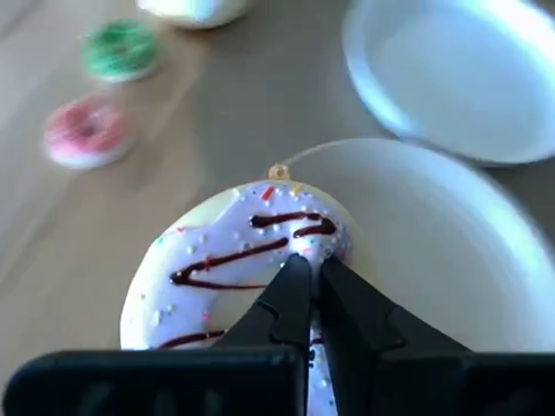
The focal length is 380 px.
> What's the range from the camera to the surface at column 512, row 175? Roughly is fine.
28 centimeters
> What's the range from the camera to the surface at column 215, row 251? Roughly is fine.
11 centimeters
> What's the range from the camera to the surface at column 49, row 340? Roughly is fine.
20 centimeters
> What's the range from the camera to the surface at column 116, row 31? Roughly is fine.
27 centimeters
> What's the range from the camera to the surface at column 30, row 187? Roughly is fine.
23 centimeters
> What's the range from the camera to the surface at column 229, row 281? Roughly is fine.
11 centimeters
